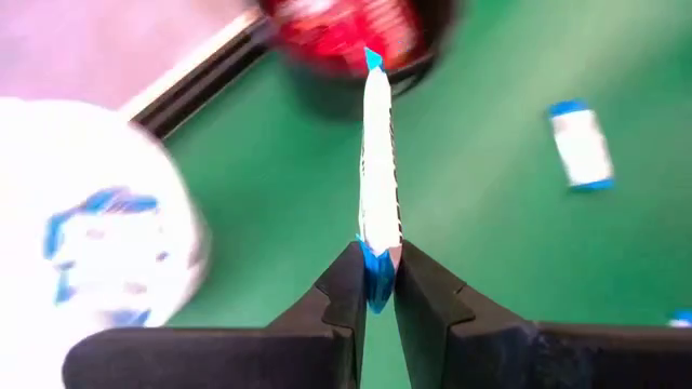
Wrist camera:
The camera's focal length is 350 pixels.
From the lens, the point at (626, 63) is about 14.6 in away.
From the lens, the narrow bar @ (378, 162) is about 3.8 in away.
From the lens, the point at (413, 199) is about 12.4 in away.
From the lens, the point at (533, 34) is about 14.3 in away.
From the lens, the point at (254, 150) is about 12.0 in away.
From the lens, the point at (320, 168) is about 12.2 in away.
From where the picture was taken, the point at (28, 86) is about 11.6 in away.
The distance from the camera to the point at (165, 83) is 11.7 in.
